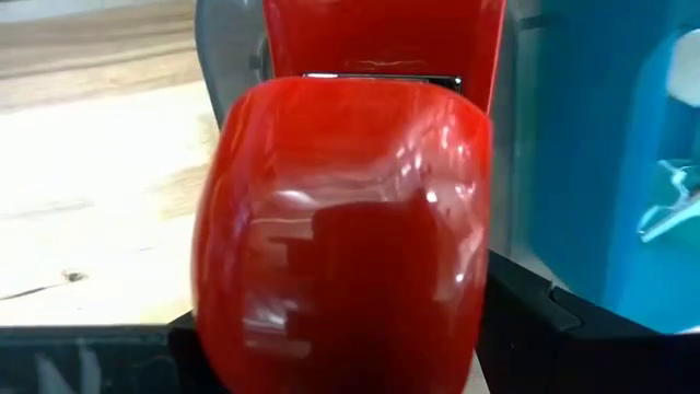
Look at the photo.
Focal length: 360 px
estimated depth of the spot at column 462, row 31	3 inches.
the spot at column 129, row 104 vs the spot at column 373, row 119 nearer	The spot at column 373, row 119.
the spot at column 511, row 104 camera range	7 inches.
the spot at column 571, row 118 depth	6 inches.
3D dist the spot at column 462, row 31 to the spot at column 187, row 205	5 inches.
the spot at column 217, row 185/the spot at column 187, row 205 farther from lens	The spot at column 187, row 205.
